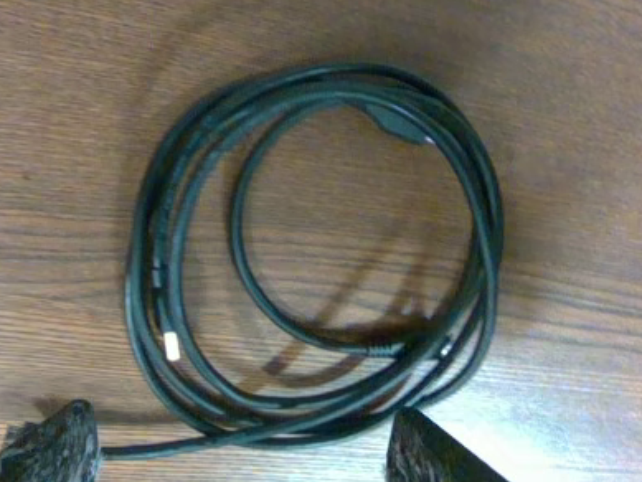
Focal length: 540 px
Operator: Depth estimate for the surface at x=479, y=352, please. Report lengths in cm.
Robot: 26.8cm
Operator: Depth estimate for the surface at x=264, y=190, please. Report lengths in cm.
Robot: 23.7cm
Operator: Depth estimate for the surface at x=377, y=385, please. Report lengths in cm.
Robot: 25.1cm
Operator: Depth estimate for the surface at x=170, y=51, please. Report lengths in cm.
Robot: 21.7cm
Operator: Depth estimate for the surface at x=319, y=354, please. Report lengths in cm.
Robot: 25.3cm
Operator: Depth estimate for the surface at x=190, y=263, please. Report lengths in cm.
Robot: 22.9cm
